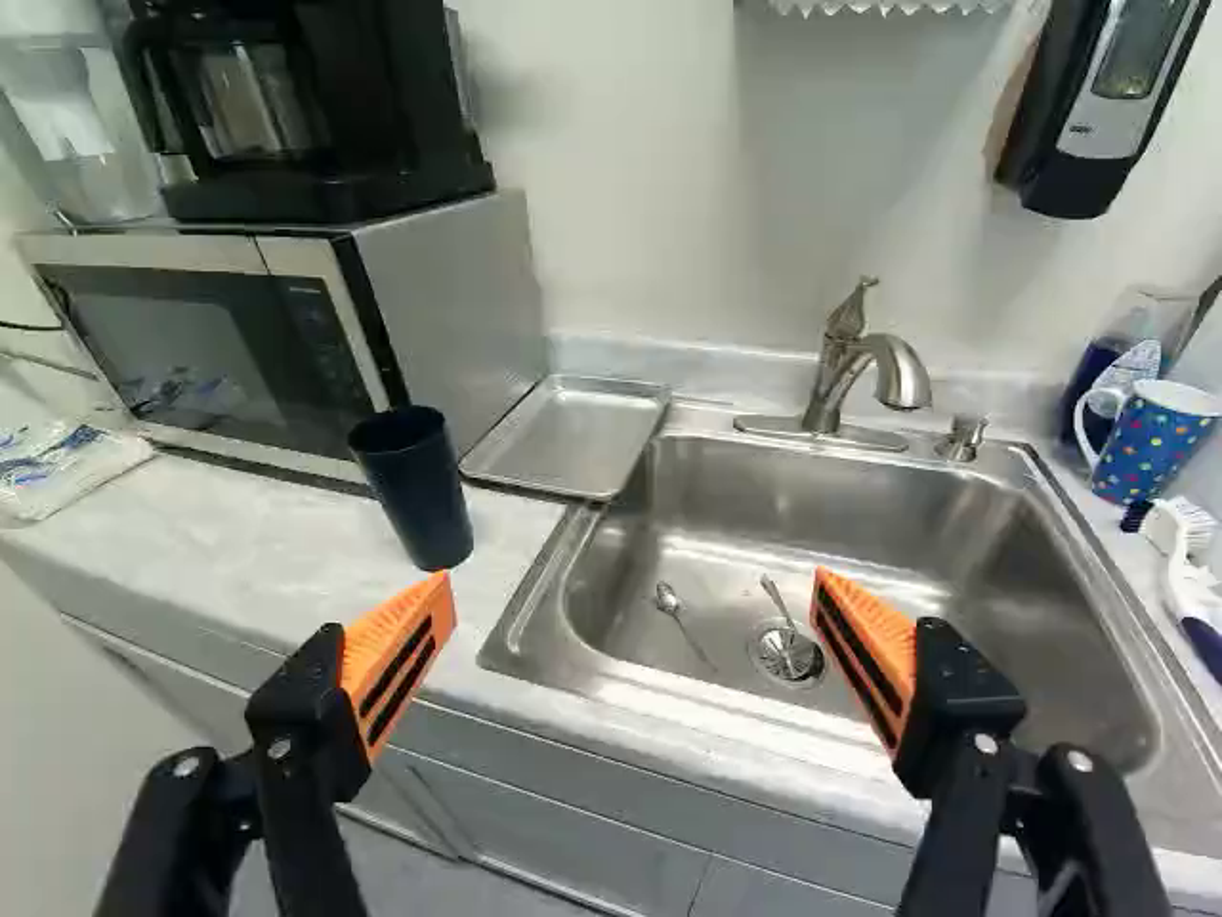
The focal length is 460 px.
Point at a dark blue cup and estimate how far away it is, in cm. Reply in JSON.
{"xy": [415, 486], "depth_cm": 43.5}
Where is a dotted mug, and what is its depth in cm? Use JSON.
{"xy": [1152, 442], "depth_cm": 51.6}
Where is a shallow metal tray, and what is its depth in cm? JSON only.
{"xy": [569, 438], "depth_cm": 72.3}
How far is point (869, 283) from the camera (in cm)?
54.2
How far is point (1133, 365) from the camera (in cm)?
55.2
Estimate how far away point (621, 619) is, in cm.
67.8
